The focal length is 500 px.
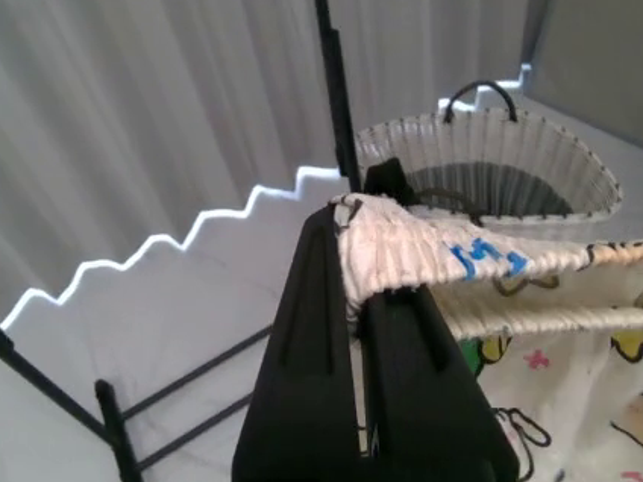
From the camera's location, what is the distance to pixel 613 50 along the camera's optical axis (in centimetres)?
155.3

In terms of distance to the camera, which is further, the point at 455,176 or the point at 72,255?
the point at 72,255

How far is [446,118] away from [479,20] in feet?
2.768

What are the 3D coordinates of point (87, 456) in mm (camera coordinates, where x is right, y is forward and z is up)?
(-557, 1137, -515)

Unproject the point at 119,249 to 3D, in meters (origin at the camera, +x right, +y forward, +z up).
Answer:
(-0.634, 1.500, -0.027)

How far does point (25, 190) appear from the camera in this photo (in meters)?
1.278

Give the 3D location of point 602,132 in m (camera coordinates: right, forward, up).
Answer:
(0.957, 1.688, 0.370)

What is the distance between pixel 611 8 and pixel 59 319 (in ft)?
6.282

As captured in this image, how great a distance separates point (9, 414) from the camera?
123.2 centimetres

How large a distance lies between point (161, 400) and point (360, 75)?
45.59 inches

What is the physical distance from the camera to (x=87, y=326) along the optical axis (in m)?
1.395

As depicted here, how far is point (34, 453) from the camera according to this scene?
45.53 inches

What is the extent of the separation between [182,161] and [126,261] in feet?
1.216

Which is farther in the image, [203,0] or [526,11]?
[526,11]

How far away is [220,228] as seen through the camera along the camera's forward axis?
160.6 centimetres

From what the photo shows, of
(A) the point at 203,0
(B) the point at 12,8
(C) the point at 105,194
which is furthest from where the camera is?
(C) the point at 105,194

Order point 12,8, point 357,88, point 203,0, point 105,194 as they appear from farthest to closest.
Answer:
point 357,88 → point 105,194 → point 203,0 → point 12,8

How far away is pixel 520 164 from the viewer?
3.621 ft

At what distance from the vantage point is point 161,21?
1.193 metres

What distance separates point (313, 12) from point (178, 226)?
0.763 meters

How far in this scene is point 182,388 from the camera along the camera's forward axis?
4.033 ft

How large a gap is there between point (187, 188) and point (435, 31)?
985mm

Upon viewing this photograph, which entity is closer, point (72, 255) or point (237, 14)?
point (237, 14)
